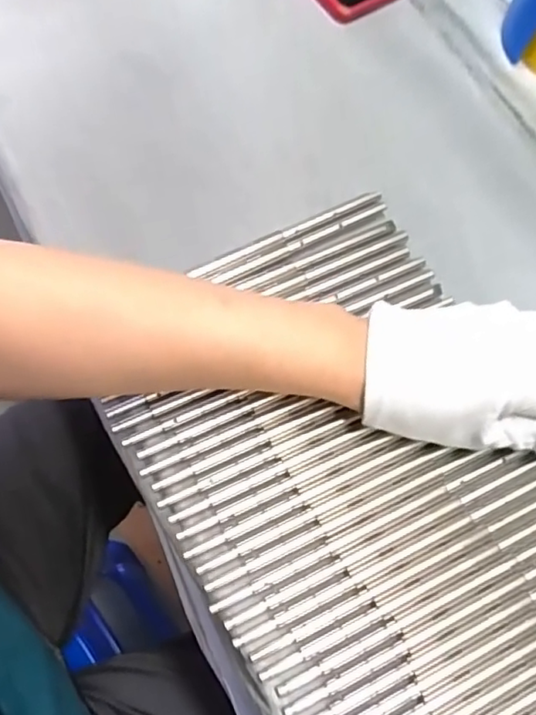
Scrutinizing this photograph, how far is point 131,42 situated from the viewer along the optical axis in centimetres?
46.7

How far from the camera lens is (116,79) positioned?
45.0 centimetres

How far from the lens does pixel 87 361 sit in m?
0.287

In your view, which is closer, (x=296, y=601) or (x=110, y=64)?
(x=296, y=601)

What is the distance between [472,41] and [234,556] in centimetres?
40.6

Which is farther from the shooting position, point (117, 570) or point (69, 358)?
point (117, 570)

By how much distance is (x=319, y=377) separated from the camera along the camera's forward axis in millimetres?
309

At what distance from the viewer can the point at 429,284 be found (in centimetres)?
39.2

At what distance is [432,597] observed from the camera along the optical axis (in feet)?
0.983

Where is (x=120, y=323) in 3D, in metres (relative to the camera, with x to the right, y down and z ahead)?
(-0.068, -0.012, 0.282)

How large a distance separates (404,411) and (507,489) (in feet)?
0.265

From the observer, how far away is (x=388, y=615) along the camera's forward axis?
29.4 centimetres

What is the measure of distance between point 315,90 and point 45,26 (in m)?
0.198

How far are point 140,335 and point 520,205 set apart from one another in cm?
27.5

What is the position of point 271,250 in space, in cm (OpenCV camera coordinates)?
(0.1, -6.1, 39.7)

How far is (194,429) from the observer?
1.107 feet

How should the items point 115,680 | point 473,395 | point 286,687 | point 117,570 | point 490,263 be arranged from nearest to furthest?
point 286,687 < point 473,395 < point 490,263 < point 115,680 < point 117,570

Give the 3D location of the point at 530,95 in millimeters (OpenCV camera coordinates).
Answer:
(181, -173, 474)

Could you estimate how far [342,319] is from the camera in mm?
323

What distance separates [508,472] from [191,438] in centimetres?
17.7

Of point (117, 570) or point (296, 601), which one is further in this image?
point (117, 570)

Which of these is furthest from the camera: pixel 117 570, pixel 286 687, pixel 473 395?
pixel 117 570

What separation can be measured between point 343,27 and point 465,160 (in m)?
0.139
